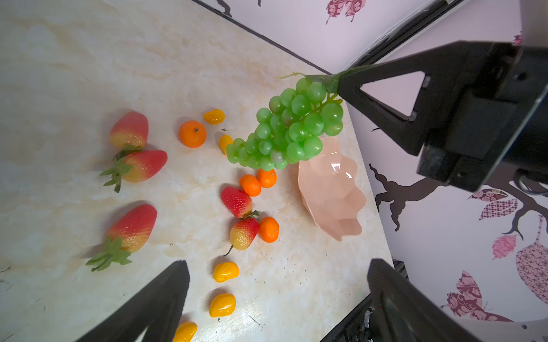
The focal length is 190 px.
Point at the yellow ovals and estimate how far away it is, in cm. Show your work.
Position in the image: (225, 270)
Edge pixels: (213, 276), (237, 266)
Size in the image = sqrt((237 - 213)^2 + (276 - 266)^2) = 26 px
Physical size ≈ 3.7 cm
Depth = focal length * physical size / size in the image = 190 * 3.7 / 26 = 27.0 cm
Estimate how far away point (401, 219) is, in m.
0.712
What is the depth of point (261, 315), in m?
0.319
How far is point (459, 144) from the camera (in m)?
0.099
